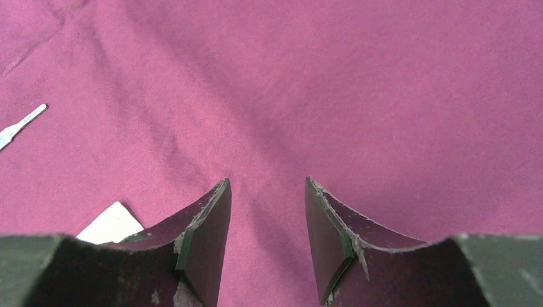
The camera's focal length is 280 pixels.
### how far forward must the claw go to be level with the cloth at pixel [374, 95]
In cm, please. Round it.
About 8 cm

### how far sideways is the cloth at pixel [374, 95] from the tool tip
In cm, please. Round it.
Right 8 cm

